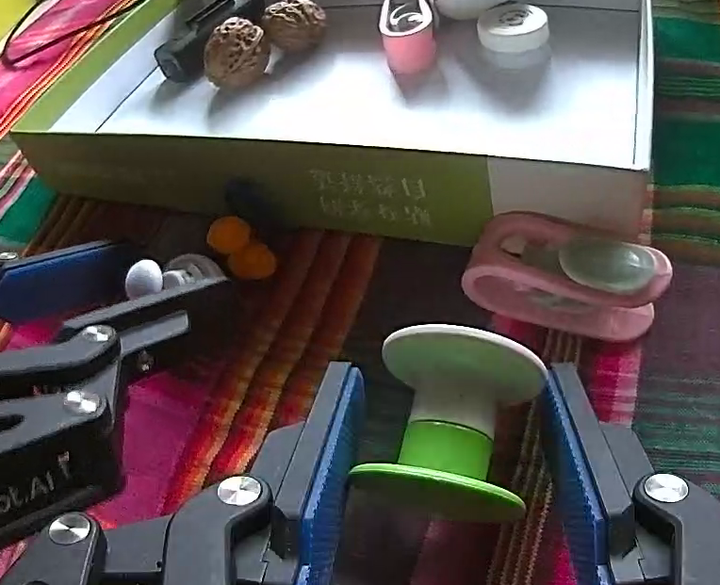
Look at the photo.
Give a pixel on the shallow green box, and its distance along the optical axis in cm. If something is missing from the image, reply "none".
355,191, 15.5cm
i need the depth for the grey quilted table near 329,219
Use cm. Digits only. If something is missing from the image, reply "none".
none
camera to the surface at 334,28 distance pls
Use cm. Digits only.
25.4
whats closer to the camera the surface at 264,210 or the surface at 562,580
surface at 562,580
